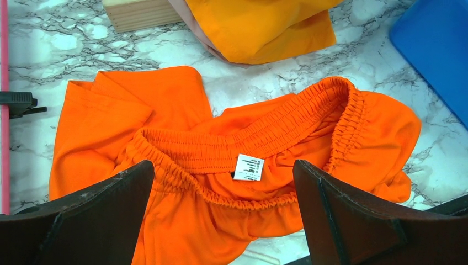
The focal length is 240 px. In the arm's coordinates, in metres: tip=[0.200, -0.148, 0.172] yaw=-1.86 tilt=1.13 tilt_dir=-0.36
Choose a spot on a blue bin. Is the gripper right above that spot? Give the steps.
Blue bin: pixel (429, 30)
Going straight down, the gripper lands at: (212, 179)
Error right in the image ≈ 0.297 m
Error up in the image ≈ 0.206 m
Image right, in the arm's axes = (cos(yaw), sin(yaw)) = (cos(-1.86), sin(-1.86)) = (-0.285, -0.958)
Image up, in the arm's axes = (-sin(yaw), cos(yaw)) = (0.958, -0.285)
Move = error right × image right + error up × image up = 0.297 × (-0.285, -0.958) + 0.206 × (0.958, -0.285) = (0.113, -0.343) m
Goal = tip + move = (0.200, -0.148) + (0.113, -0.343) = (0.313, -0.491) m
Distance to move = √(0.113² + (-0.343)²) = 0.361 m
Lined up (within 0.02 m)? 0.361 ≥ 0.02, so no
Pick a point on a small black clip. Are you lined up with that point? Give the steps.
Small black clip: pixel (21, 103)
Going straight down, the gripper lands at: (212, 179)
Error right in the image ≈ -0.203 m
Error up in the image ≈ 0.076 m
Image right, in the arm's axes = (cos(yaw), sin(yaw)) = (cos(-1.86), sin(-1.86)) = (-0.285, -0.958)
Image up, in the arm's axes = (-sin(yaw), cos(yaw)) = (0.958, -0.285)
Move = error right × image right + error up × image up = -0.203 × (-0.285, -0.958) + 0.076 × (0.958, -0.285) = (0.131, 0.173) m
Goal = tip + move = (0.200, -0.148) + (0.131, 0.173) = (0.331, 0.025) m
Distance to move = √(0.131² + 0.173²) = 0.217 m
Lined up (within 0.02 m)? 0.217 ≥ 0.02, so no
